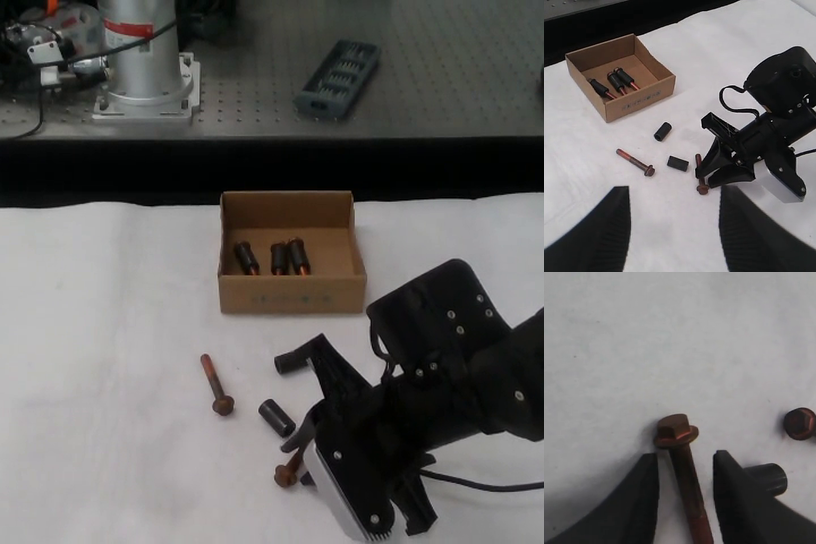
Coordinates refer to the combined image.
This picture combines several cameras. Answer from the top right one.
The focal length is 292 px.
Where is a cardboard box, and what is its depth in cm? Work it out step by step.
Position in the image: (639, 104)
Opposite edges: (582, 90), (655, 59)
Apparent size = √((655 − 582)² + (90 − 59)²) = 79 px
Real size ≈ 16.1 cm
Distance from the camera = focal length × real size ÷ apparent size = 292 × 16.1 ÷ 79 = 59.5 cm
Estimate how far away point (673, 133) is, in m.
0.541
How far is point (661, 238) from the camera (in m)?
0.426
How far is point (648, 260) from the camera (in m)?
0.406
